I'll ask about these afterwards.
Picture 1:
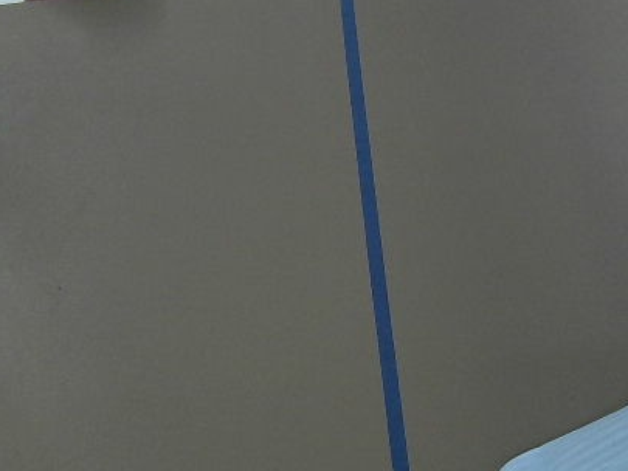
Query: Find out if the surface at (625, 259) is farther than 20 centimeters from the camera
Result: Yes.
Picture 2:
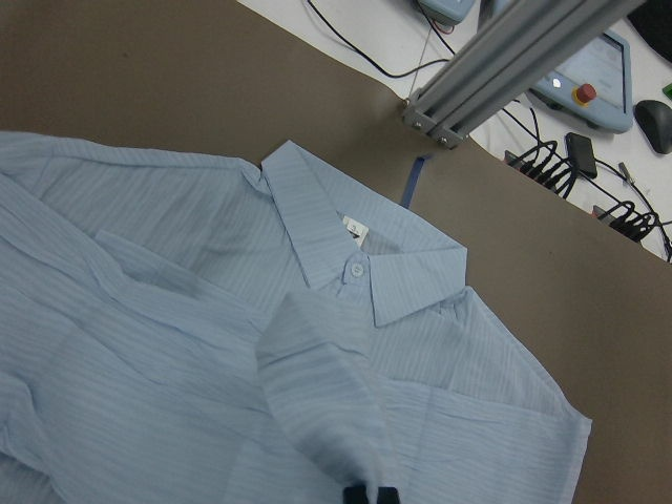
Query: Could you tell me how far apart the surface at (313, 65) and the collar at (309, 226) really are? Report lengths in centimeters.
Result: 17.0 centimeters.
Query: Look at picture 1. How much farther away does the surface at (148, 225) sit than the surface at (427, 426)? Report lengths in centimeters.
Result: 7.1 centimeters.
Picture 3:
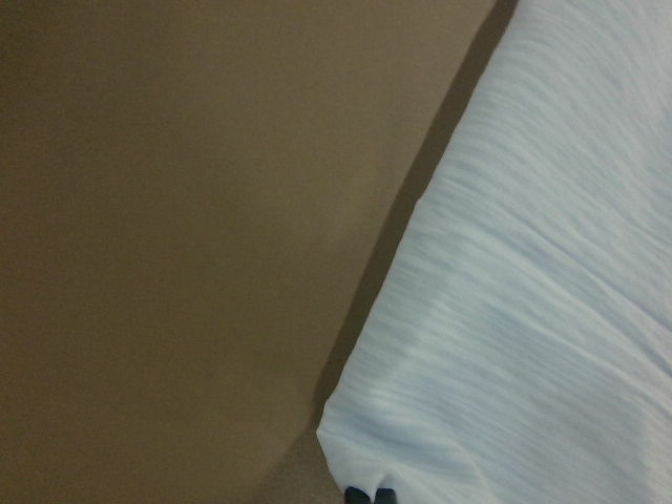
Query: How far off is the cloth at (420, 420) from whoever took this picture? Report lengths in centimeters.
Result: 16.1 centimeters.
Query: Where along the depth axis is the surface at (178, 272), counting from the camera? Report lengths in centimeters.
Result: 15.3 centimeters.
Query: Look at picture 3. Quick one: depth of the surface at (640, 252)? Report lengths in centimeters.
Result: 19.5 centimeters.
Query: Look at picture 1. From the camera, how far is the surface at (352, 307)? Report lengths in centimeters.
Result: 46.2 centimeters.
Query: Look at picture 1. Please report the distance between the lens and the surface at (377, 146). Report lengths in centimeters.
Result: 50.8 centimeters.
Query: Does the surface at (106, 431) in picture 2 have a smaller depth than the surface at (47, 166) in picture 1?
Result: Yes.
